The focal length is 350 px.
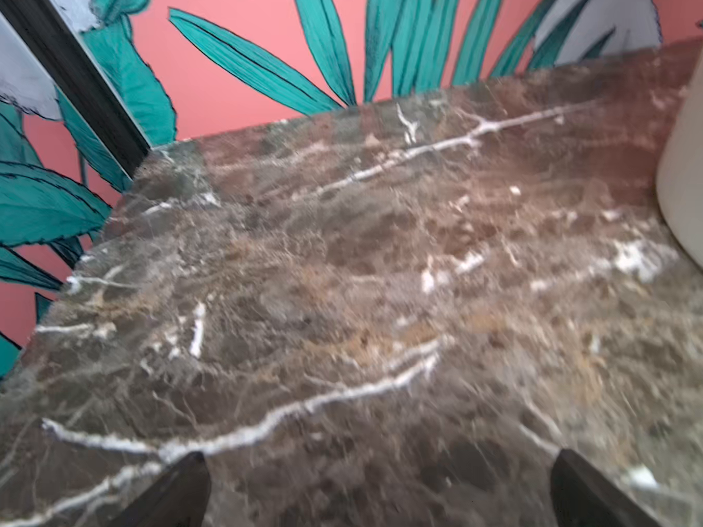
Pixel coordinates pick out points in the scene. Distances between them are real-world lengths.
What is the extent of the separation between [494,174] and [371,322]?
0.489ft

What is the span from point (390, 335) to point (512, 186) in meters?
0.142

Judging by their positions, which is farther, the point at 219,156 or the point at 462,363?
the point at 219,156

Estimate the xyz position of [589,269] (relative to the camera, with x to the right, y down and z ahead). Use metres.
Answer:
(0.138, 0.003, 0.192)

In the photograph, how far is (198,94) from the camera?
1.363 feet

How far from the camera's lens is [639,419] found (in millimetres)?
141

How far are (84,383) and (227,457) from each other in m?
0.115

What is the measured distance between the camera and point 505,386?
0.164 meters

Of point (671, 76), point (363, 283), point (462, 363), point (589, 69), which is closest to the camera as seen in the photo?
point (462, 363)

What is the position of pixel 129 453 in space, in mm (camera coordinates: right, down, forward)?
(-114, 92, 189)

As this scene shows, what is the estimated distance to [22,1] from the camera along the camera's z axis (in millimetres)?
345

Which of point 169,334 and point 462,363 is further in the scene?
point 169,334

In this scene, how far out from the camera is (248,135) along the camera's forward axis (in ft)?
1.275

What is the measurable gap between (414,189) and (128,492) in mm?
242

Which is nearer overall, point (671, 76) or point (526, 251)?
point (526, 251)

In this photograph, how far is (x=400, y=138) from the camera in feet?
1.054

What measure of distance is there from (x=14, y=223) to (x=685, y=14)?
0.675 meters

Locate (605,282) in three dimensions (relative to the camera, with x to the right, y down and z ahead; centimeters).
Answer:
(14.2, 1.0, 18.5)

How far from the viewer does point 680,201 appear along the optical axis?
18.5cm

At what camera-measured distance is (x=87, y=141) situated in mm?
413

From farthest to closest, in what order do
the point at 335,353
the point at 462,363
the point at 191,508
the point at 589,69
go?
the point at 589,69
the point at 335,353
the point at 462,363
the point at 191,508

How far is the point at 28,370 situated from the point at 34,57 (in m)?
0.296

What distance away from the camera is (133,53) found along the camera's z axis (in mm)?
390
